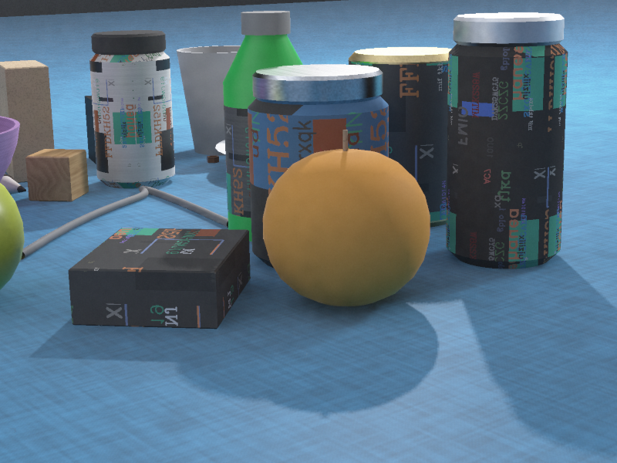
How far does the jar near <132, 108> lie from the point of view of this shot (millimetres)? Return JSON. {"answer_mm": 828}
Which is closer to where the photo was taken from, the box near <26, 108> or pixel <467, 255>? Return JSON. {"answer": "pixel <467, 255>"}
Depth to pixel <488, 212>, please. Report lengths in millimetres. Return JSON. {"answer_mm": 600}
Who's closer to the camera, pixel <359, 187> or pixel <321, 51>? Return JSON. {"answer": "pixel <359, 187>"}
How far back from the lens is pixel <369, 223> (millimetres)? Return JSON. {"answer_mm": 510}
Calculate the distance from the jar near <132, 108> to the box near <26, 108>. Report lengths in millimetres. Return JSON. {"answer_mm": 98}
